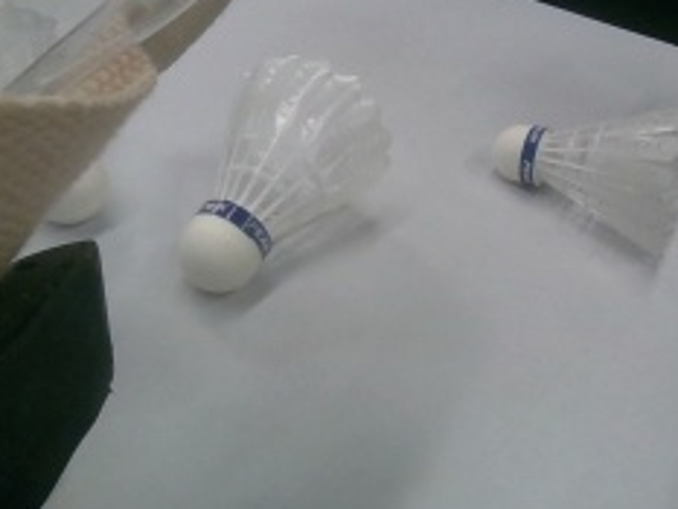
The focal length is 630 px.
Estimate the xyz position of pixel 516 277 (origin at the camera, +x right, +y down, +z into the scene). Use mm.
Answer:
(65, 8, 233)

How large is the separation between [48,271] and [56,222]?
0.506 feet

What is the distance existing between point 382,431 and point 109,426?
7.1 cm

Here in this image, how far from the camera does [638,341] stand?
0.217 meters

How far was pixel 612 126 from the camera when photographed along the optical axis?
25.1 cm

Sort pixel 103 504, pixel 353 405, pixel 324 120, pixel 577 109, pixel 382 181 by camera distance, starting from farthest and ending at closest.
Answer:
pixel 577 109 → pixel 382 181 → pixel 324 120 → pixel 353 405 → pixel 103 504

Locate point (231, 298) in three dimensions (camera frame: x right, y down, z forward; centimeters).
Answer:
(-3.4, 1.4, 20.1)

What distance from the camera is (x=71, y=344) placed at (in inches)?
3.04

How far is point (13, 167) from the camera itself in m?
0.070

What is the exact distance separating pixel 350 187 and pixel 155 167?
9.0 centimetres

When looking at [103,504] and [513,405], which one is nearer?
[103,504]

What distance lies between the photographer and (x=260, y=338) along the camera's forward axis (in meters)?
0.191

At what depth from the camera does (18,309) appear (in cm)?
6.9

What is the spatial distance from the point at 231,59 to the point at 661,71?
307 mm

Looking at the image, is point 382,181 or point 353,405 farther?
point 382,181

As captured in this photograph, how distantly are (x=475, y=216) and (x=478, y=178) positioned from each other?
3.1 cm

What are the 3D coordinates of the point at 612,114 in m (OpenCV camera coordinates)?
(0.161, -0.082, 0.367)

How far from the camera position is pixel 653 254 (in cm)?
25.7

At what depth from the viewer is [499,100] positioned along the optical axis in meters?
0.357

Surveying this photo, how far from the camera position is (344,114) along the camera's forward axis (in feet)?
0.673

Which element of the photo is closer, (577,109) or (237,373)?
(237,373)

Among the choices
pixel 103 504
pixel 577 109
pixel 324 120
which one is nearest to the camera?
pixel 103 504

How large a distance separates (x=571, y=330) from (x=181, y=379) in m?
0.130
